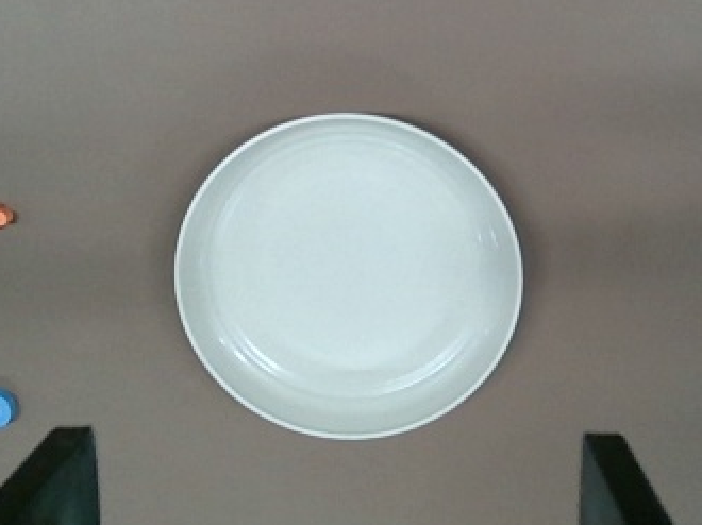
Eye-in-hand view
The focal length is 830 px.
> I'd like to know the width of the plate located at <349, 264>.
7.8 inches
